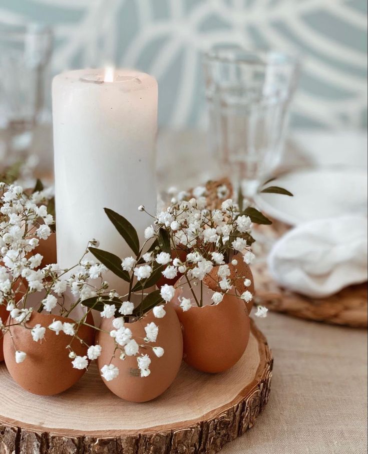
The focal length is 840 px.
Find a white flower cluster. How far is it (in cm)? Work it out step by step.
Position in the image: (198, 245)
Opposite edges: (122, 268), (251, 229)
Span in the image = sqrt((251 - 122)^2 + (268 - 229)^2) = 135 px
Actual span ≈ 7.7 cm
Distance = focal length * actual span / span in the image = 840 * 7.7 / 135 = 47.9 cm
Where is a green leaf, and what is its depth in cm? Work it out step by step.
Position in the image: (124, 229)
Opposite edges: (108, 208), (138, 253)
Span in the image = sqrt((138 - 108)^2 + (253 - 208)^2) = 54 px
Actual span ≈ 3.0 cm
Distance = focal length * actual span / span in the image = 840 * 3.0 / 54 = 46.7 cm
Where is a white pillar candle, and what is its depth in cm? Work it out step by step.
Position in the image: (102, 158)
Opposite edges: (109, 73), (111, 285)
Span in the image = sqrt((111 - 109)^2 + (285 - 73)^2) = 212 px
Actual span ≈ 12.1 cm
Distance = focal length * actual span / span in the image = 840 * 12.1 / 212 = 47.9 cm
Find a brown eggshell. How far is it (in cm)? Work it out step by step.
Position in the image: (157, 365)
Opposite edges: (116, 395), (175, 313)
Span in the image = sqrt((175 - 116)^2 + (395 - 313)^2) = 101 px
Actual span ≈ 5.5 cm
Distance = focal length * actual span / span in the image = 840 * 5.5 / 101 = 45.7 cm
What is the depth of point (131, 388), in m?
0.460
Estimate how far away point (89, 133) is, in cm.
47.1
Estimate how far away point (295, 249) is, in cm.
63.3
